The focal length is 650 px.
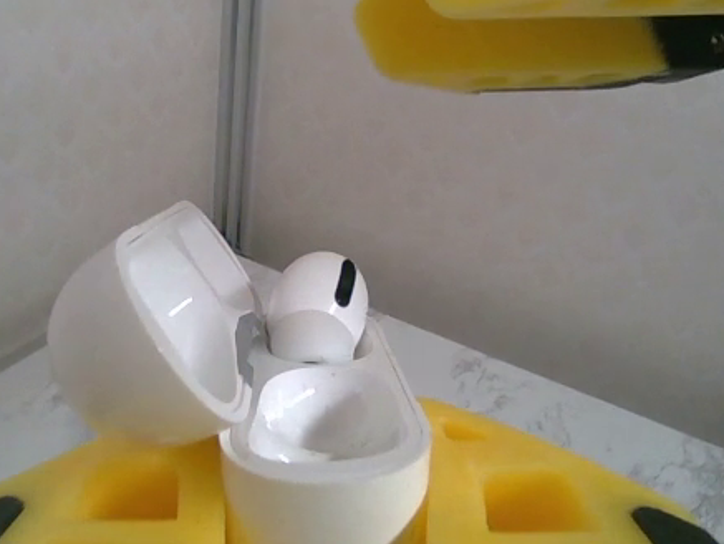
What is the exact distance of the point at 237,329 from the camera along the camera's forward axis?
0.082m

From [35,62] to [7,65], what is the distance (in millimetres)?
28

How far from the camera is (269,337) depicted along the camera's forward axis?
9.2 cm

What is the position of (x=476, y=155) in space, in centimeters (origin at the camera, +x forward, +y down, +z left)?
(69.8, -12.6, -12.2)

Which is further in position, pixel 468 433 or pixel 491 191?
pixel 491 191

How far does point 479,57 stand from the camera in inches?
4.70

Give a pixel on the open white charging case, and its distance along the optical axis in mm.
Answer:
[332, 503], 58 mm

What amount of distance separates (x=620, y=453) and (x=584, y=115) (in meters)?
0.316

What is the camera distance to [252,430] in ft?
0.216

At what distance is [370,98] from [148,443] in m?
0.695

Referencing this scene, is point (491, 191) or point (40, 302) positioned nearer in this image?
point (40, 302)

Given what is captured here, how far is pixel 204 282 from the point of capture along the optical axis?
0.079 m

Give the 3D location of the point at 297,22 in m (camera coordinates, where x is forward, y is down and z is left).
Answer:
(0.725, -0.287, 0.075)

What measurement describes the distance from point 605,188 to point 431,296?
9.28 inches

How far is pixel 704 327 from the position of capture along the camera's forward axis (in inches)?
26.15

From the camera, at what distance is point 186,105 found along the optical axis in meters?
0.723

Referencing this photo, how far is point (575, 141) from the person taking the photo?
64.9 cm

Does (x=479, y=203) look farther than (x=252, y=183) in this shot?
No
